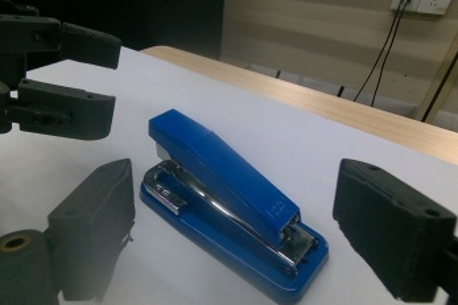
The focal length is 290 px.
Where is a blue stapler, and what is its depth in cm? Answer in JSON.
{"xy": [207, 192], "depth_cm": 18.5}
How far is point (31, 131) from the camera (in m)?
0.13
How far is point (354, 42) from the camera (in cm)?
118.6
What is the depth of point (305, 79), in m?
1.41
